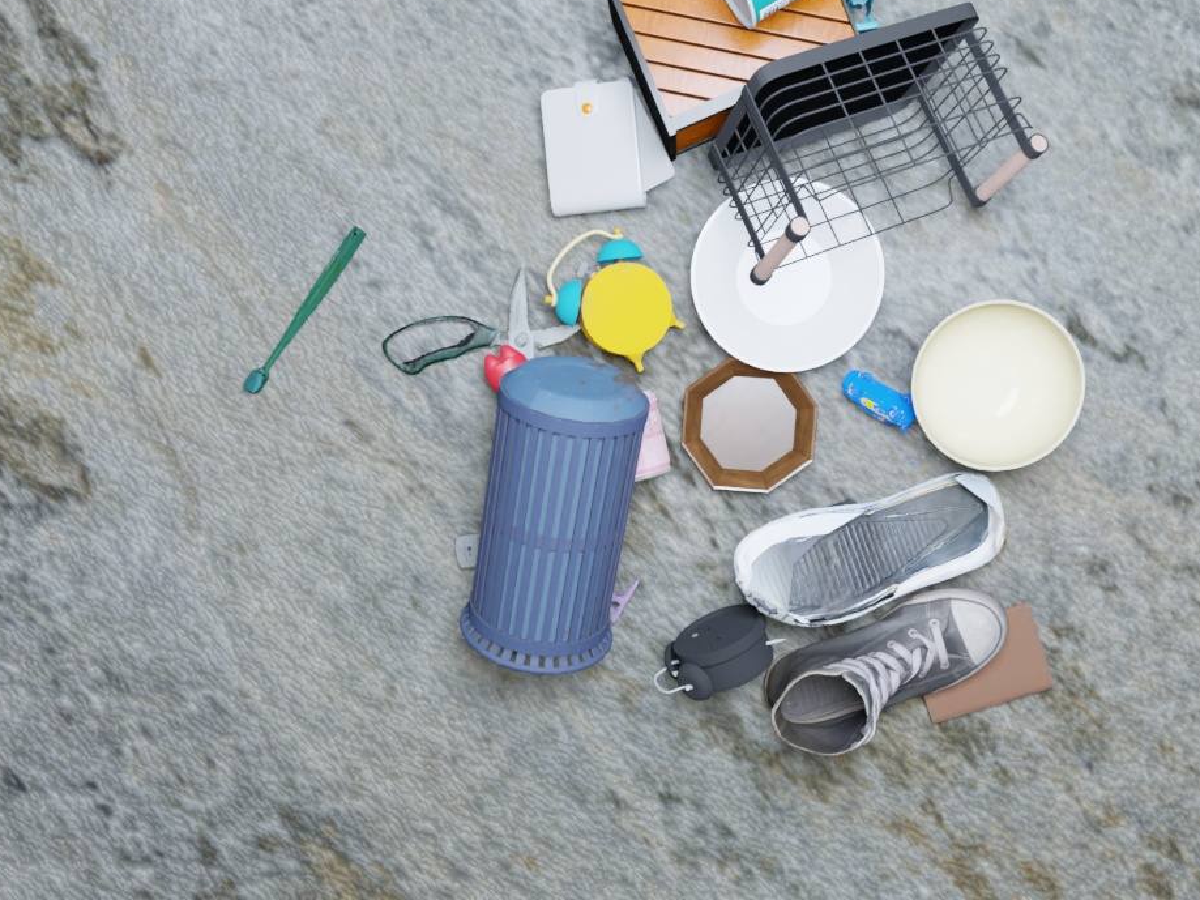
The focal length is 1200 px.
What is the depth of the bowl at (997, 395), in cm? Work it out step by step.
Opposite edges: (909, 384), (1086, 384)
True span across the line of sight ~ 15.9 cm
Span in pixels = 1086 - 909 = 177 px
Distance = focal length * true span / span in pixels = 1200 * 15.9 / 177 = 107.8 cm
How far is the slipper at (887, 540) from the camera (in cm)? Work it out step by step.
Opposite edges: (739, 588), (1006, 523)
True span across the line of sight ~ 25.5 cm
Span in pixels = sqrt((1006 - 739)**2 + (588 - 523)**2) = 275 px
Distance = focal length * true span / span in pixels = 1200 * 25.5 / 275 = 111.3 cm
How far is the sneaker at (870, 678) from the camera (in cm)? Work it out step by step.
Opposite edges: (771, 722), (1006, 615)
True span across the line of sight ~ 23.2 cm
Span in pixels = sqrt((1006 - 771)**2 + (722 - 615)**2) = 258 px
Distance = focal length * true span / span in pixels = 1200 * 23.2 / 258 = 107.9 cm
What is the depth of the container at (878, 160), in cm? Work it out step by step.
Opposite edges: (731, 201), (1020, 99)
True span across the line of sight ~ 25.4 cm
Span in pixels = sqrt((1020 - 731)**2 + (201 - 99)**2) = 306 px
Distance = focal length * true span / span in pixels = 1200 * 25.4 / 306 = 99.6 cm
